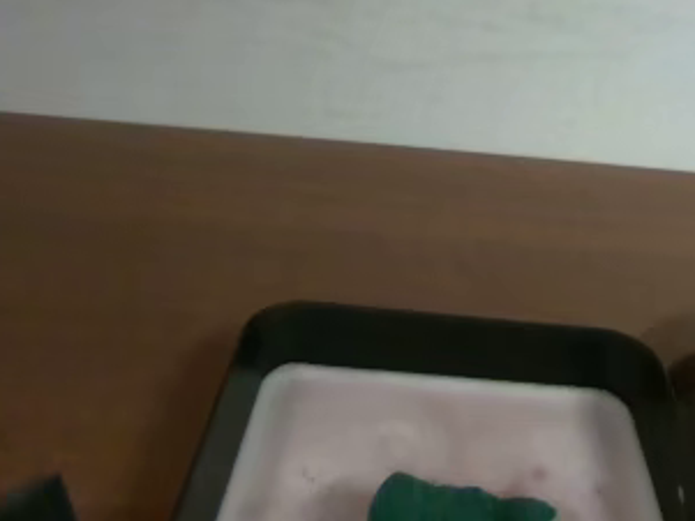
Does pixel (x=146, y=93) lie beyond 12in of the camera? Yep
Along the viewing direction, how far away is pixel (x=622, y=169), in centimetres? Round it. Roughly 61cm
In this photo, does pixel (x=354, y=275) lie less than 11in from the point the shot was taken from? Nope
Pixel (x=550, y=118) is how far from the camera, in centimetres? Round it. Roughly 60cm
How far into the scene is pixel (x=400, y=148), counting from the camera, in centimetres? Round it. Roughly 63cm
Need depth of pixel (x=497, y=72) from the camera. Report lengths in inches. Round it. Roughly 23in
